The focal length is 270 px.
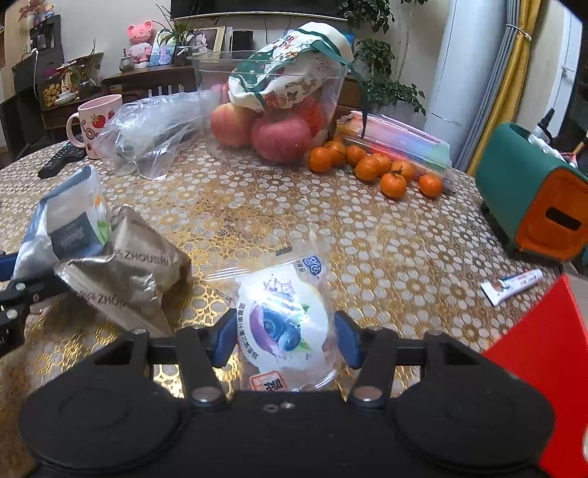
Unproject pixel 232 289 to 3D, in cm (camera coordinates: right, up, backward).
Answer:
(-4.4, -3.0, -21.1)

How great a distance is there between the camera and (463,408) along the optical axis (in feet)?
0.15

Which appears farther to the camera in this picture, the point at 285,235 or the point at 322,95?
the point at 322,95

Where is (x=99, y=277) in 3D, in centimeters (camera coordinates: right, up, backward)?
(-11.6, -1.6, -13.9)

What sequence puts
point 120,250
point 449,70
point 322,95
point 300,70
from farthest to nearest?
point 449,70 > point 322,95 > point 300,70 > point 120,250

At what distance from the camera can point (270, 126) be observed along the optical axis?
327 mm

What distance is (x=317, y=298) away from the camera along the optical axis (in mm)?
125

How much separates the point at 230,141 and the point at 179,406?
1.242ft

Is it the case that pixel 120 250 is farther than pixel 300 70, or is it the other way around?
pixel 300 70

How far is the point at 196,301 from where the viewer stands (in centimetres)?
19.9

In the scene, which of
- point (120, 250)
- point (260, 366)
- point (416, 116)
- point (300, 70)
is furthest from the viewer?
point (416, 116)

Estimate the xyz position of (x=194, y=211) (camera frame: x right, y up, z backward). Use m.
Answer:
(-0.100, 0.041, -0.278)

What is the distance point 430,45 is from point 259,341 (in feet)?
5.76

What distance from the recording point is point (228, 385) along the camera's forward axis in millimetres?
148

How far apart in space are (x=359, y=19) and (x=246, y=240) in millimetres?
1547

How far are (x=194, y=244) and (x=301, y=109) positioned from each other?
231 millimetres

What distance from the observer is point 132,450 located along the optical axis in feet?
0.11

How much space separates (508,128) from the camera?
25.5 cm

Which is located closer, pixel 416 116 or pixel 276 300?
pixel 276 300

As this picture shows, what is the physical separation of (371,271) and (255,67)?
0.30 metres

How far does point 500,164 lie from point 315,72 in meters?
0.28

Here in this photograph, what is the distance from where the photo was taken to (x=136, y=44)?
130.4 cm

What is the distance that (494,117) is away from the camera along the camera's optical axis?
0.93 m
